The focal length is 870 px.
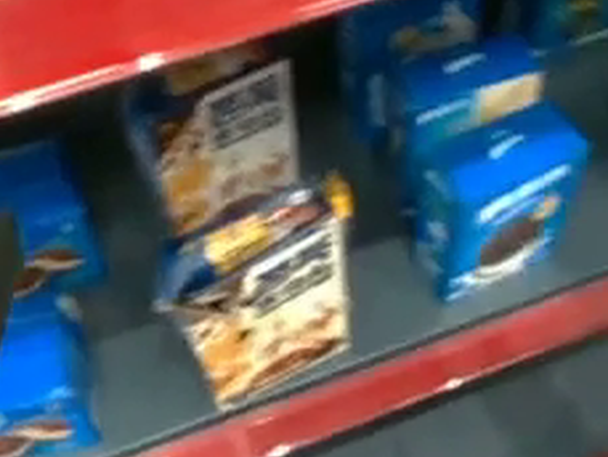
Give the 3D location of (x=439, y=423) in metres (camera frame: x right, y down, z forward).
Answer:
(0.159, 0.229, 1.005)

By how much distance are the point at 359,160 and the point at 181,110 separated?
0.613 ft

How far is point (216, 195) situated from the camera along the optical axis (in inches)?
24.92

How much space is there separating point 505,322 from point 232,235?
24.3 cm

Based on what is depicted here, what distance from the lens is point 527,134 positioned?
568 mm

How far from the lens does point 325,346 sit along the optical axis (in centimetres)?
59.5

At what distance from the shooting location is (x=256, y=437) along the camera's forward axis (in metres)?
0.607

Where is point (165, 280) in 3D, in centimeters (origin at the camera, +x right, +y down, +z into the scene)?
(-7.6, 2.9, 48.0)

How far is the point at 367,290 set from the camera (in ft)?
2.096

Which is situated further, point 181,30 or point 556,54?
point 556,54

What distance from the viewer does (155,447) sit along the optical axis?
0.582 m

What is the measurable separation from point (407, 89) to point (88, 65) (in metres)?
0.339

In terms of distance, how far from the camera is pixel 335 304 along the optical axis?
22.15 inches

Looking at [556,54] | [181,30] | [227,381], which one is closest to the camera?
[181,30]

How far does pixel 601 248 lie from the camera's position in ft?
2.192

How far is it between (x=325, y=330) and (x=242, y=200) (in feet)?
0.418

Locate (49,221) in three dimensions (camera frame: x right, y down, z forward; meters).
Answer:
(-0.174, -0.004, 0.590)

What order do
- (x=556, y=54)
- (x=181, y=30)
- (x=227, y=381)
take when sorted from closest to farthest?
(x=181, y=30), (x=227, y=381), (x=556, y=54)

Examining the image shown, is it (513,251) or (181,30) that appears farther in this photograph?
(513,251)

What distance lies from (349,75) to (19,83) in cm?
42.3

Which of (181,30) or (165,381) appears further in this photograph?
(165,381)

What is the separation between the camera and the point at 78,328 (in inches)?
23.01

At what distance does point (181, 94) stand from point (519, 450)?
0.641 meters
